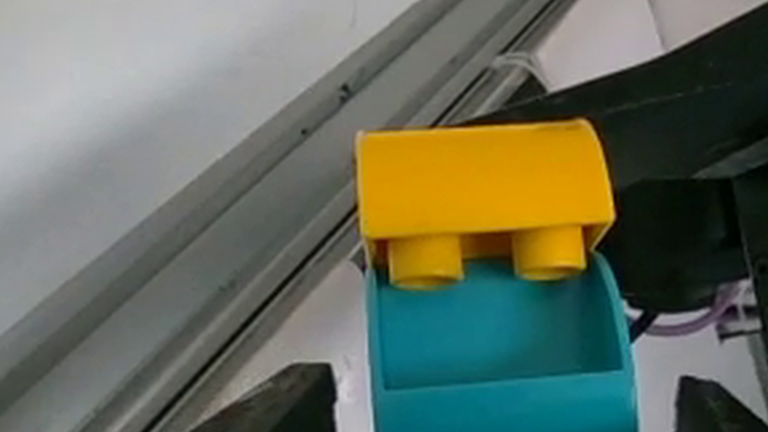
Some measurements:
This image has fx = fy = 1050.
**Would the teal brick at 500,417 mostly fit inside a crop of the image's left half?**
no

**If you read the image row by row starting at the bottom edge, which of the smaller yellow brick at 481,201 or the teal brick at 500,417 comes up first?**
the teal brick

